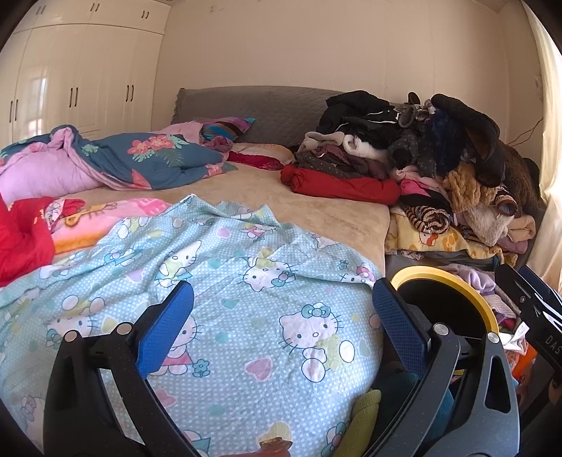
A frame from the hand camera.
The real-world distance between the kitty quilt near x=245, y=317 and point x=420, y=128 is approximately 44.6in.
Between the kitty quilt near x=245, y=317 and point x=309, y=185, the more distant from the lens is point x=309, y=185.
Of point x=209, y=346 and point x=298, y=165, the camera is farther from point x=298, y=165.
